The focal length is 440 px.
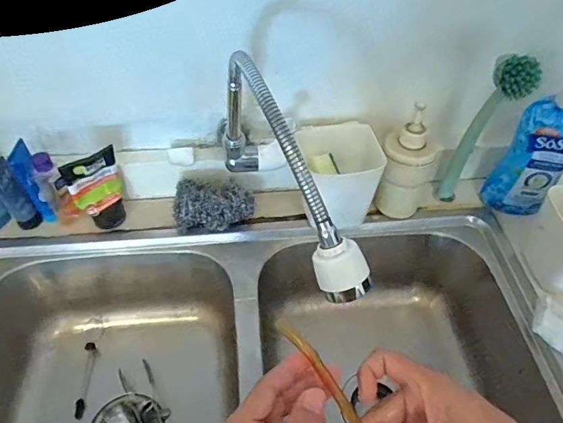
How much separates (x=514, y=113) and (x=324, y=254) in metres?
0.444

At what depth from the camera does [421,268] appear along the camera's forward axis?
74.3cm

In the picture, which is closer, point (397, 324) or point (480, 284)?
point (480, 284)

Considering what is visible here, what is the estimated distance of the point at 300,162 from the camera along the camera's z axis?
0.389m

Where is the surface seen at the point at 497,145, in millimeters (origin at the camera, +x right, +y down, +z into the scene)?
(338, -103, 691)

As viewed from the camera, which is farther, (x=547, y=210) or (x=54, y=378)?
(x=54, y=378)

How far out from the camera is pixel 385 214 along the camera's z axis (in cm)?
68.2

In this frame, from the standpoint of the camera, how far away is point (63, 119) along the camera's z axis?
62.8cm

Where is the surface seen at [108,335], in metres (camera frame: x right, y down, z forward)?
(-0.293, 0.210, 0.749)

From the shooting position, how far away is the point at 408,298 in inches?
30.25

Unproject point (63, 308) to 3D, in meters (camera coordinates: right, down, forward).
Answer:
(-0.352, 0.156, 0.714)

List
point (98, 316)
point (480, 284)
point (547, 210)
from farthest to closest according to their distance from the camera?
point (98, 316), point (480, 284), point (547, 210)

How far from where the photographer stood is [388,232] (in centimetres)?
68.6

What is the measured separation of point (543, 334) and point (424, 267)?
0.680 ft

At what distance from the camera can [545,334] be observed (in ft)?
1.844

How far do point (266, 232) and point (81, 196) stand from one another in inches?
10.77

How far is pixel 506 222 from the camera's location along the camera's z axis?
689mm

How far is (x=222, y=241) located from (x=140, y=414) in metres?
0.275

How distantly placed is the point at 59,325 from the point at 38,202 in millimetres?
206

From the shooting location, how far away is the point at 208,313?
2.433ft

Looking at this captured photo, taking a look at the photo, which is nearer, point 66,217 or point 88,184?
point 88,184

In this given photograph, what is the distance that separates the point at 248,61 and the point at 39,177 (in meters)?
0.355

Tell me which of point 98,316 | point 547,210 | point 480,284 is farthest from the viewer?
point 98,316
